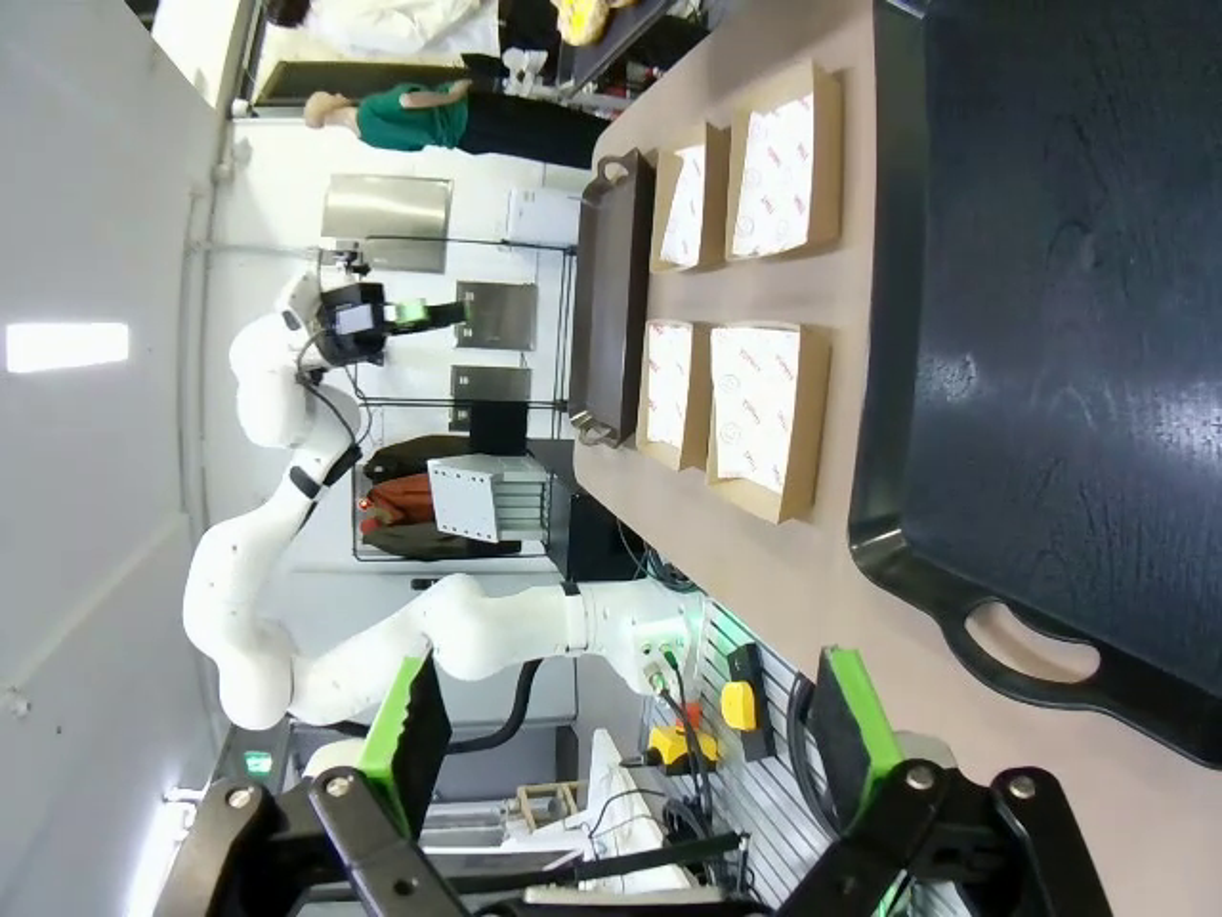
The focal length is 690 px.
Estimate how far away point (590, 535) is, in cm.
183.4
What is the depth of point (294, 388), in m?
0.795
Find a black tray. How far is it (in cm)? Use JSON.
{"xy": [1041, 444], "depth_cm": 28.9}
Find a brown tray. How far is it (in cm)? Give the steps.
Position in the image: (613, 405)
Opposite edges: (601, 441), (620, 157)
Apparent size = √((620 − 601)² + (441 − 157)²) = 285 px
Actual size ≈ 41.2 cm
Distance from the camera = focal length × actual size / apparent size = 690 × 41.2 / 285 = 99.7 cm
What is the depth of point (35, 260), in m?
1.832
